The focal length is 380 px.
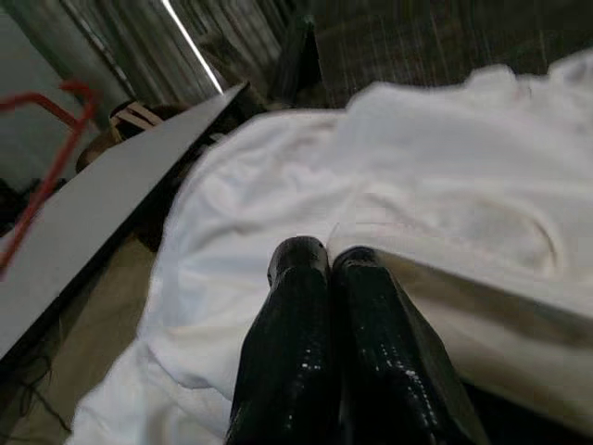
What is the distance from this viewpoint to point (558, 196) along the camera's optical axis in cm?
15.0

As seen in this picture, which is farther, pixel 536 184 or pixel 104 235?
pixel 104 235

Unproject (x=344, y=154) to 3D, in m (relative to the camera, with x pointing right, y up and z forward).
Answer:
(0.033, 0.043, 0.252)

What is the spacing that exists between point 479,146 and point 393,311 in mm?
161

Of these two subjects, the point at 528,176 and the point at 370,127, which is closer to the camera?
the point at 528,176

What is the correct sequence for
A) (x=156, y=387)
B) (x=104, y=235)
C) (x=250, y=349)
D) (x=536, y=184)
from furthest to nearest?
(x=104, y=235), (x=156, y=387), (x=536, y=184), (x=250, y=349)

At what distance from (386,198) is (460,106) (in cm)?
7.3

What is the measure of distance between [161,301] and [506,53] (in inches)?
16.97

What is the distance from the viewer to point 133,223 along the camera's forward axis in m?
0.704

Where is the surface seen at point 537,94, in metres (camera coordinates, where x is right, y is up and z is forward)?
(0.152, 0.078, 0.235)

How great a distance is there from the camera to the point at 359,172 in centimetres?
23.7

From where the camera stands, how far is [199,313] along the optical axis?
0.631ft

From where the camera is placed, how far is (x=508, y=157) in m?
0.183

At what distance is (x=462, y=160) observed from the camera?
0.197 meters

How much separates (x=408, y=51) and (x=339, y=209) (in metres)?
0.345

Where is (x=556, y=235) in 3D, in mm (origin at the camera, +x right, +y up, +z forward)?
(88, -6, 126)

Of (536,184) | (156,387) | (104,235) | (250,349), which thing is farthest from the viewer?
(104,235)

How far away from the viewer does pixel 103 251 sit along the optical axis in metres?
0.630

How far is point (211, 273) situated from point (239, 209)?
0.178 ft

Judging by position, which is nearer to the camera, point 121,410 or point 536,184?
point 536,184

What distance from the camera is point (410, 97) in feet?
0.751

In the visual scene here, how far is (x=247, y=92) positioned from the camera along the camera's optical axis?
1.196m

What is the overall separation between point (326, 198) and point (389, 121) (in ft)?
0.205
